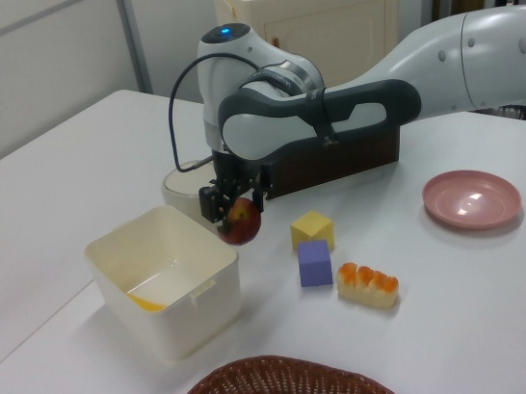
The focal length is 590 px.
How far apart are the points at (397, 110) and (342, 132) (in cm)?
7.0
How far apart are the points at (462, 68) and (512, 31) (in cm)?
6.1
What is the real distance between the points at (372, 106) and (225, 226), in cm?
40.5
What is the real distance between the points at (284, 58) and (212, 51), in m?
0.10
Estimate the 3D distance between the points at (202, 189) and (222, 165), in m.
0.05
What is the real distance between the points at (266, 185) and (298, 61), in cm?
28.2
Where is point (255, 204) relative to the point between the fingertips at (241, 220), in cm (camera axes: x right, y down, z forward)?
2.4, -2.5, 1.7
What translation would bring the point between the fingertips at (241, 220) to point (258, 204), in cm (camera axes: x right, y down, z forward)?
2.9, -2.6, 1.0
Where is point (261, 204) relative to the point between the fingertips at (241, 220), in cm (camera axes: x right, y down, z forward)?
3.5, -2.6, 0.4
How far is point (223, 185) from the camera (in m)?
0.92
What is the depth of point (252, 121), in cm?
70.5
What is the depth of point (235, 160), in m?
0.89
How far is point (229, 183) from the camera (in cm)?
92.8
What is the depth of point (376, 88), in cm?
64.6
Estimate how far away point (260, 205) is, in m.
1.02
